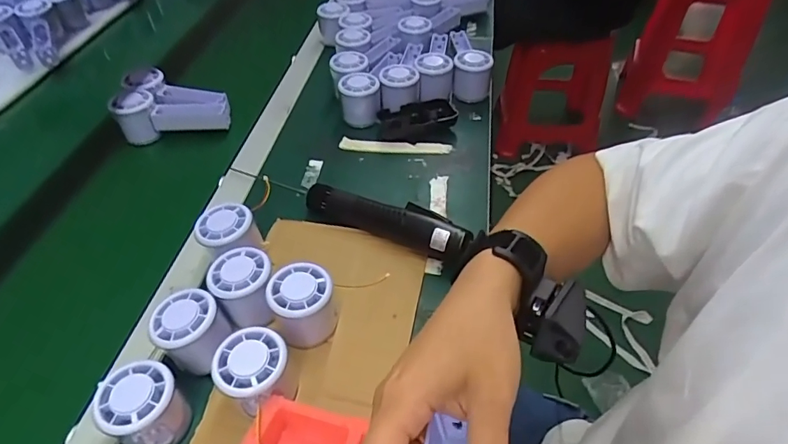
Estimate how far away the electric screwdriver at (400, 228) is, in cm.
53.1
